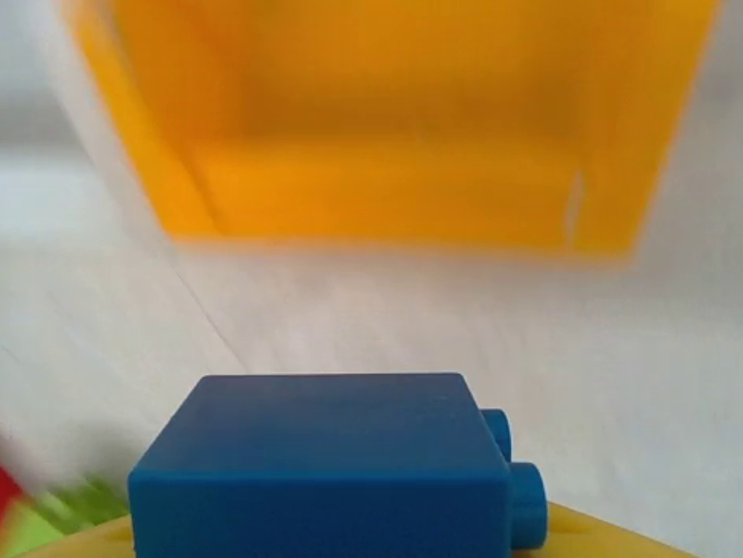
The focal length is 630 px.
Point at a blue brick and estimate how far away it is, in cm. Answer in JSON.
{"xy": [324, 519], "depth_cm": 5.9}
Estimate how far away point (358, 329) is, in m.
0.192
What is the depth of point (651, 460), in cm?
17.3
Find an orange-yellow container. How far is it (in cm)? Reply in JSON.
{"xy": [377, 78], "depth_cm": 18.9}
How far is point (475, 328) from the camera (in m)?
0.185
